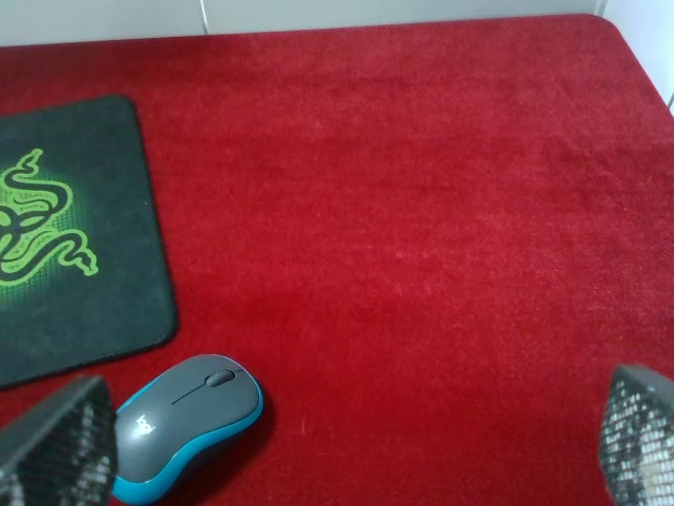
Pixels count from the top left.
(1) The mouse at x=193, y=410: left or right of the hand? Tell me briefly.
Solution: Left.
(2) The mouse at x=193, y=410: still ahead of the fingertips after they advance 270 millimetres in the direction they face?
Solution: no
